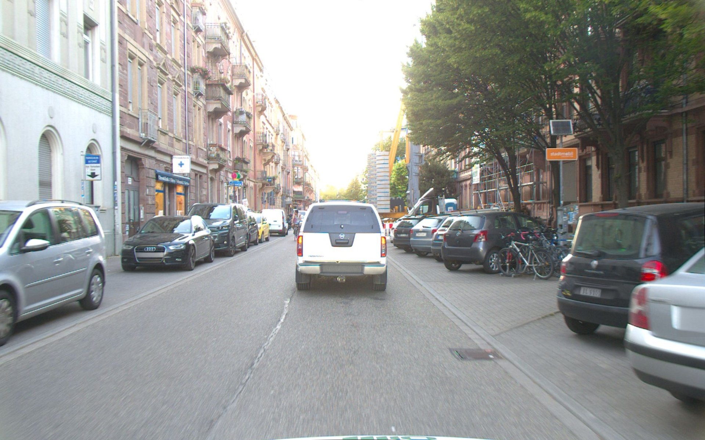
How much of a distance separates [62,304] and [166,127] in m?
20.4

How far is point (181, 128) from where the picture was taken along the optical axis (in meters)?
30.0

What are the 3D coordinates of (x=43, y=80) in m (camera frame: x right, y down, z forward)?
(-8.40, -3.45, 15.83)

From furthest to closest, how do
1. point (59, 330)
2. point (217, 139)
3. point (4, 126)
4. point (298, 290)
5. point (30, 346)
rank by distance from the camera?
point (217, 139)
point (4, 126)
point (298, 290)
point (59, 330)
point (30, 346)

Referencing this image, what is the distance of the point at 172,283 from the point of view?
12784 millimetres

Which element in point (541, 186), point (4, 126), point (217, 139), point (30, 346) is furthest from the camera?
point (217, 139)

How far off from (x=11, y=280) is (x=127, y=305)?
301cm

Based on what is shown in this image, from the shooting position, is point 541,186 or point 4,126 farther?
point 541,186

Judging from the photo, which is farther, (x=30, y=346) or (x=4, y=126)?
(x=4, y=126)

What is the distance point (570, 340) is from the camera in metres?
7.16

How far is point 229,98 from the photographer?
125ft

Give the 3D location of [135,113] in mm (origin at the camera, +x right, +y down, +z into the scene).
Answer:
(-8483, -3762, 22585)

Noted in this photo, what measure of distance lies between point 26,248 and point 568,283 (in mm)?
6658

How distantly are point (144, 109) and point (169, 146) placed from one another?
142 inches

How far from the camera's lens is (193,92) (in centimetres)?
3190

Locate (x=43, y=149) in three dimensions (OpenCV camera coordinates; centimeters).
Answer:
(-869, -176, 1637)

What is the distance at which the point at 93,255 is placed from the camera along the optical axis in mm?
9104

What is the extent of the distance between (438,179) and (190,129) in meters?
30.5

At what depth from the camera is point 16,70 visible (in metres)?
14.5

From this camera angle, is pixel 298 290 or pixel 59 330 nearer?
pixel 59 330

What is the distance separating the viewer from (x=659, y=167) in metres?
22.8

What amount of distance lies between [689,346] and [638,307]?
61 centimetres

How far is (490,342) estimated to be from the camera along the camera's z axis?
24.0ft
